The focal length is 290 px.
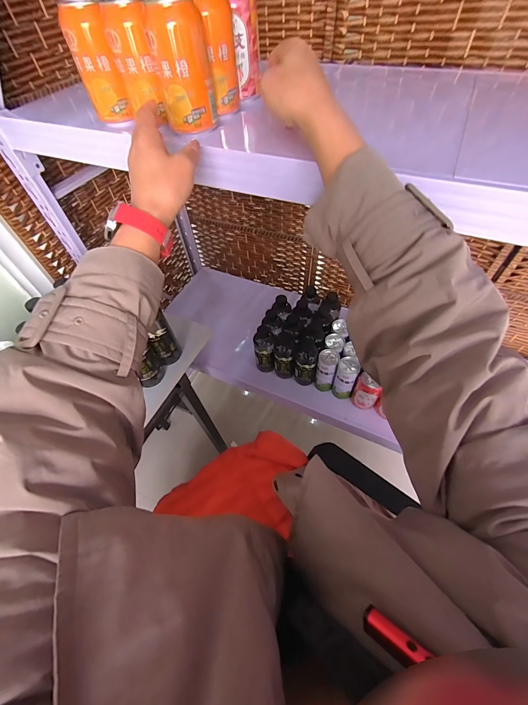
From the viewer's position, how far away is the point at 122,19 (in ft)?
1.082

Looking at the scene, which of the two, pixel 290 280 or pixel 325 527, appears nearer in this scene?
pixel 325 527

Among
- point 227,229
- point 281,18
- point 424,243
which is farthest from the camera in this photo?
point 227,229

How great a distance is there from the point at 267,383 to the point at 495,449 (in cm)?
70.9

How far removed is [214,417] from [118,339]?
1.251 m

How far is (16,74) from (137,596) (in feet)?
2.907

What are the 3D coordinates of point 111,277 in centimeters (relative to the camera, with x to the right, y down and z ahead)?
(-13.3, -6.6, 25.7)

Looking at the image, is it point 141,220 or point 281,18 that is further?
point 281,18

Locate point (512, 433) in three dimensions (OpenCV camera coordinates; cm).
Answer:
(16.8, 5.5, 19.9)

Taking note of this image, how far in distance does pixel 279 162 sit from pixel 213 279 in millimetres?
806

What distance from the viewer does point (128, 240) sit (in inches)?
10.93

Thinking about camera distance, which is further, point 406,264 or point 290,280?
point 290,280

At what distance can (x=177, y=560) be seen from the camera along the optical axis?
176mm

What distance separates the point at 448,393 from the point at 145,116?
389 mm

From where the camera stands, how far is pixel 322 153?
0.271 m

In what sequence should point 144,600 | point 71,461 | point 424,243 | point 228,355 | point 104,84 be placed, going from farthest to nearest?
1. point 228,355
2. point 104,84
3. point 424,243
4. point 71,461
5. point 144,600

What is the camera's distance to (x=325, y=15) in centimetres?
57.7

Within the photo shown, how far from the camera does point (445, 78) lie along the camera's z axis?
550mm

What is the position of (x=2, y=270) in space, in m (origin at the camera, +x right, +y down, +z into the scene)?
(-0.578, -0.181, 0.650)

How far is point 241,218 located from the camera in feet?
3.313

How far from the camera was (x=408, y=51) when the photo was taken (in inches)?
22.09

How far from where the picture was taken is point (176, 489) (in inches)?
27.35

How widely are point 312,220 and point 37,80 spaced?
2.383ft
